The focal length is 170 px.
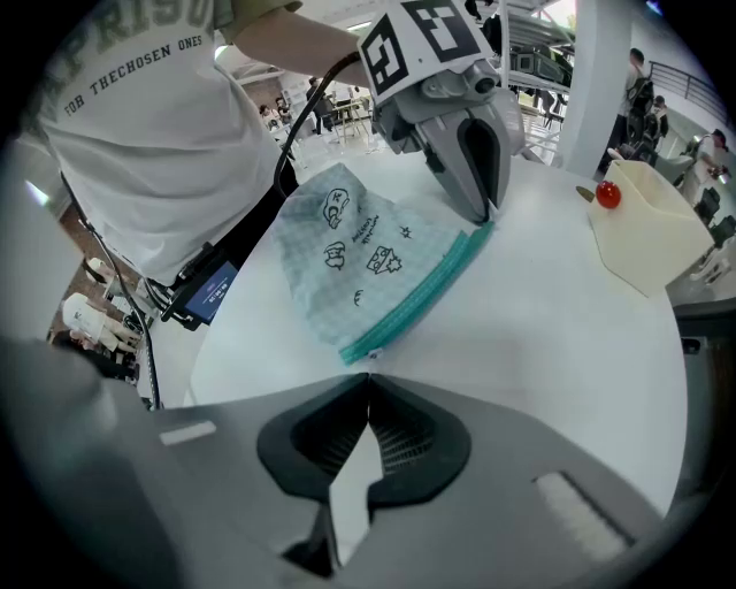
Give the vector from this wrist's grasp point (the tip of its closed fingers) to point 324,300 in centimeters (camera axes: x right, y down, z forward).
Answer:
(-2.4, -4.7, 0.5)

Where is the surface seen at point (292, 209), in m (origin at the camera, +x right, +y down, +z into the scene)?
(-0.072, -0.075, 0.142)

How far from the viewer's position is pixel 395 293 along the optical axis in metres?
0.11

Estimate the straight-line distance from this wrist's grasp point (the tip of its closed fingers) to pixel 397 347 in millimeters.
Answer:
29

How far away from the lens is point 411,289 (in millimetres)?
108

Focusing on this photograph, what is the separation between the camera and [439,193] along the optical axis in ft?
0.60

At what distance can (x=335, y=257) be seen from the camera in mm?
120

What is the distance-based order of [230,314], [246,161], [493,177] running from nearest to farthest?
[493,177] < [230,314] < [246,161]

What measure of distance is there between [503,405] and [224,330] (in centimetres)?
23.6

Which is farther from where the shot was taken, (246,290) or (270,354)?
(246,290)

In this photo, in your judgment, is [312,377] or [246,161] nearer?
[312,377]

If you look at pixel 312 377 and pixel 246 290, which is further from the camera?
pixel 246 290

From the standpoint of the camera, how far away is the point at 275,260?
0.572 feet

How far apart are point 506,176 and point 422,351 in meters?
0.17

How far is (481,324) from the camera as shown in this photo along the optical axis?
10.3cm

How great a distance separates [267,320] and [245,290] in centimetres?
5.8

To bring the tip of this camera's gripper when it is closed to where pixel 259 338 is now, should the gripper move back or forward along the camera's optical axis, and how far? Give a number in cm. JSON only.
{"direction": "forward", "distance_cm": 2.2}

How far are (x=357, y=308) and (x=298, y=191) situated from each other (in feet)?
0.44

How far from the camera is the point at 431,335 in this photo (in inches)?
4.26

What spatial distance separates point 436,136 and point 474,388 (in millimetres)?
177

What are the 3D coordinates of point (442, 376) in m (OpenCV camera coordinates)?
(0.043, 0.052, 0.094)

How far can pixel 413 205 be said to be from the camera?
177 mm

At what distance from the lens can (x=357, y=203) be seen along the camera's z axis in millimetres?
146

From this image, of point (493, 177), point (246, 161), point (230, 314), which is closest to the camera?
point (493, 177)

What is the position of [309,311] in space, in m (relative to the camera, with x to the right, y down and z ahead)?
(-0.040, 0.013, 0.108)

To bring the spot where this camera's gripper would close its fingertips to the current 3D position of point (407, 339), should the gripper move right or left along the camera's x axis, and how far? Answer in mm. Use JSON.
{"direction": "right", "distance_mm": 31}
